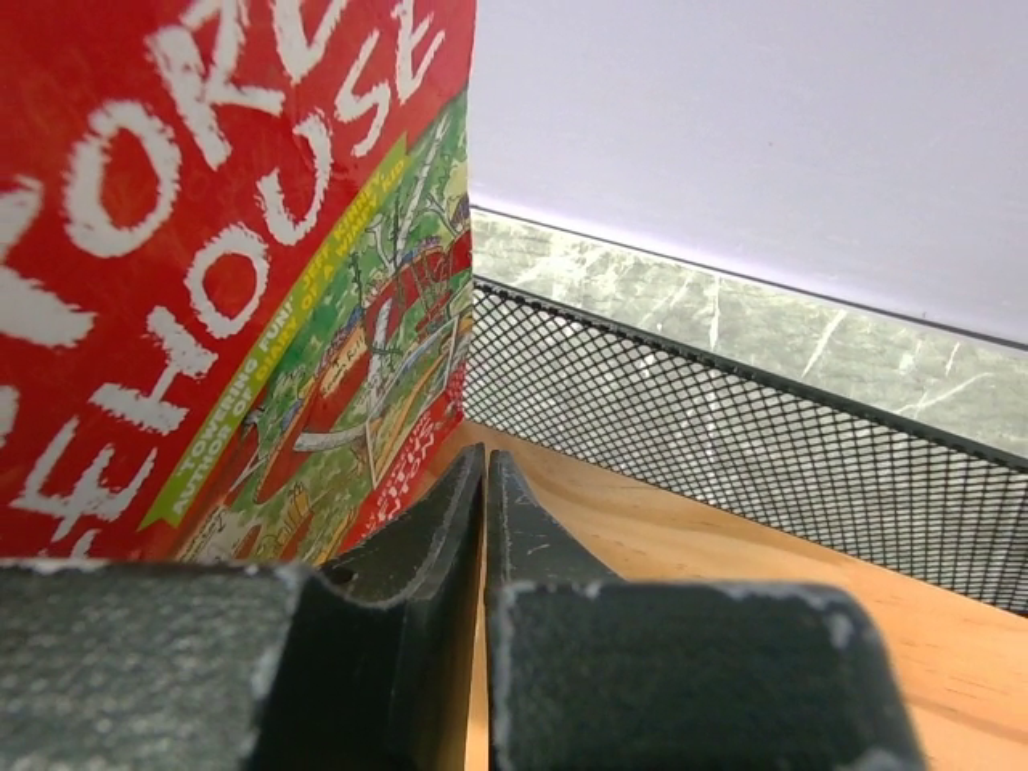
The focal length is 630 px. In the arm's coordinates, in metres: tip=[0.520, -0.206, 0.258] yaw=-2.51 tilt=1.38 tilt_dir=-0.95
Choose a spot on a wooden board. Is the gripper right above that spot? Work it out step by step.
Wooden board: pixel (958, 651)
Spot straight below the gripper: (479, 617)
Error right in the picture ≈ 0.150 m
Error up in the picture ≈ -0.033 m
Picture right, in the arm's axes = (cos(yaw), sin(yaw)) = (cos(-2.51), sin(-2.51)) = (-0.807, -0.590)
Picture up, in the arm's axes = (-sin(yaw), cos(yaw)) = (0.590, -0.807)
Move = error right × picture right + error up × picture up = 0.150 × (-0.807, -0.590) + (-0.033) × (0.590, -0.807) = (-0.141, -0.062) m
New position = tip + move = (0.520, -0.206) + (-0.141, -0.062) = (0.379, -0.268) m
Distance to move = √((-0.141)² + (-0.062)²) = 0.154 m
Lined up (within 0.02 m)? 0.154 ≥ 0.02, so no
